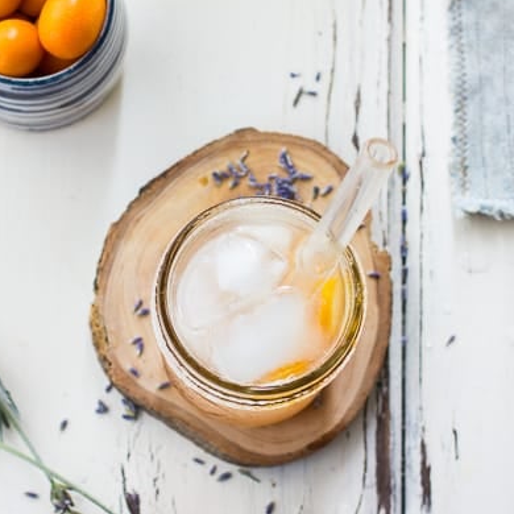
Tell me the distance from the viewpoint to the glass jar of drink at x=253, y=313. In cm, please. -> 70.0 cm
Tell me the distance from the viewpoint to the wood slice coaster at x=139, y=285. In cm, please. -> 73.9 cm
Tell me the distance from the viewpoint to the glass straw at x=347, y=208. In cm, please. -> 65.9 cm
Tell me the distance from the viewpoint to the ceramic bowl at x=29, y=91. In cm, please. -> 71.5 cm
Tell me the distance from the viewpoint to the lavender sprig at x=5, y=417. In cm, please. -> 74.4 cm
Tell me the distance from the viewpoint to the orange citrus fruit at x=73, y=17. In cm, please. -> 70.9 cm
